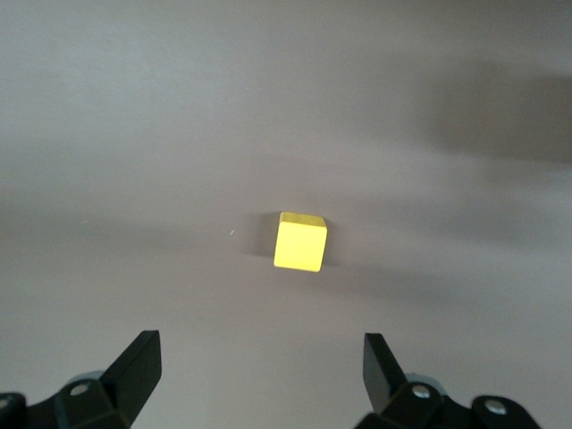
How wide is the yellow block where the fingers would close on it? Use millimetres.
50 mm

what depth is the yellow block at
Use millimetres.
362 mm

